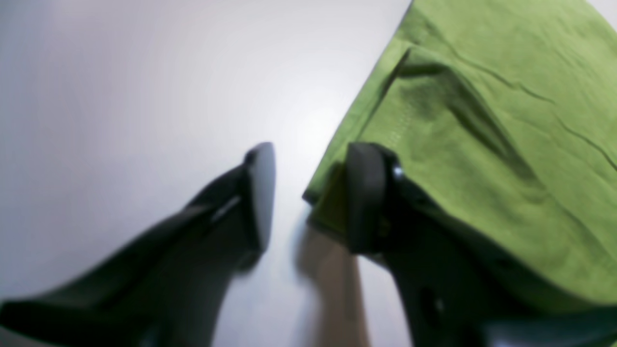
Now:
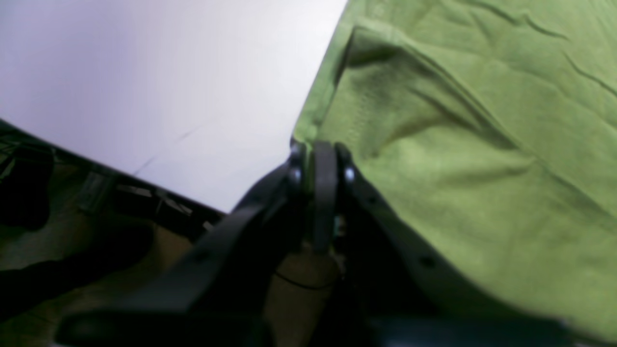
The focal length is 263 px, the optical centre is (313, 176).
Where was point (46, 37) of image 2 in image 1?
out of view
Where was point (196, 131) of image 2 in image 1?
out of view
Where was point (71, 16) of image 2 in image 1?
out of view
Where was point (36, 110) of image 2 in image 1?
out of view
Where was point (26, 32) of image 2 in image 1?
out of view
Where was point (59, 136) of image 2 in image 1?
out of view
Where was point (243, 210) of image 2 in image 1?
on the gripper
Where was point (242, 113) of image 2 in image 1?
out of view
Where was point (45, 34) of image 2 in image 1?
out of view
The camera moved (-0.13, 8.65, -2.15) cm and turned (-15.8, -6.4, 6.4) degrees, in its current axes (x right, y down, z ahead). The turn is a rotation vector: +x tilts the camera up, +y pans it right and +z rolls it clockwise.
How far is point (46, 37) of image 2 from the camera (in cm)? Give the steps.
In image 1: out of view, so can't triangulate
Depth by eye ≈ 12.8 cm
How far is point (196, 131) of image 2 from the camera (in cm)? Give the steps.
In image 1: out of view, so can't triangulate
Depth by eye ≈ 13.1 cm
